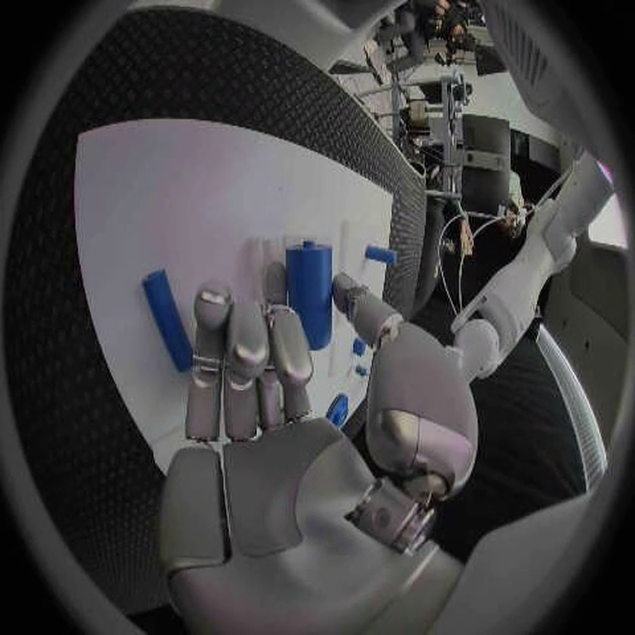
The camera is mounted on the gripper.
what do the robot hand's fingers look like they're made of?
shiny grey metal or metallic-looking plastic
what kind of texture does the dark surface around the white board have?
it has a repeating pattern of small raised marks, like tread plate.
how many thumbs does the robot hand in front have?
the robot hand has one thumb.
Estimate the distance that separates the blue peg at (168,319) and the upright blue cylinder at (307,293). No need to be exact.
9 centimeters
